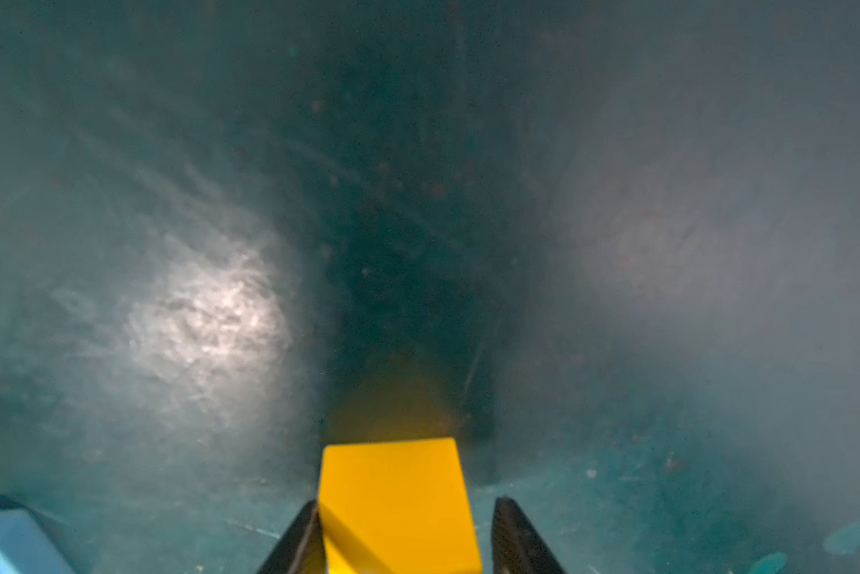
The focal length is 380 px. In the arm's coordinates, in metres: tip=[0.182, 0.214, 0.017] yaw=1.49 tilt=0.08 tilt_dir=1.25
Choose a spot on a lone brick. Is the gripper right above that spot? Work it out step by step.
Lone brick: pixel (396, 535)
Spot straight below the gripper: (400, 489)
Error right in the picture ≈ -0.002 m
Error up in the picture ≈ 0.017 m, after correcting for the viewing angle (in raw pixels, the point is below the landing spot)
Picture right, in the arm's axes = (cos(yaw), sin(yaw)) = (cos(1.49), sin(1.49)) = (0.081, 0.997)
Picture up, in the arm's axes = (-sin(yaw), cos(yaw)) = (-0.997, 0.081)
Move = error right × picture right + error up × picture up = -0.002 × (0.081, 0.997) + 0.017 × (-0.997, 0.081) = (-0.017, -0.001) m
Goal = tip + move = (0.182, 0.214) + (-0.017, -0.001) = (0.165, 0.213) m
Length of the move = √((-0.017)² + (-0.001)²) = 0.017 m
Lined up (within 0.02 m)? 0.017 < 0.02, so yes
